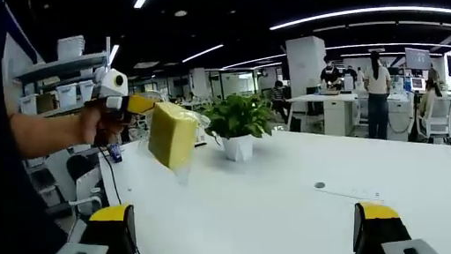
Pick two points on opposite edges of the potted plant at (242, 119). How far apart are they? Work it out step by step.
Actual size ~ 26.5 cm
Opposite edges: (221, 137), (264, 102)
Size in the image = sqrt((264 - 221)**2 + (137 - 102)**2) = 55 px
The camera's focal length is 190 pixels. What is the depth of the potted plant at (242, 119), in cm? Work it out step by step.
Distance from the camera = focal length * actual size / size in the image = 190 * 26.5 / 55 = 91.5 cm
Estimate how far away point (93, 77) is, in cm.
28.6
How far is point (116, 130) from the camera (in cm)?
31.3
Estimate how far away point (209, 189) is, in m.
0.671
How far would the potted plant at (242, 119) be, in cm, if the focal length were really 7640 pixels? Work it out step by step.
Distance from the camera = focal length * actual size / size in the image = 7640 * 26.5 / 55 = 3681.1 cm
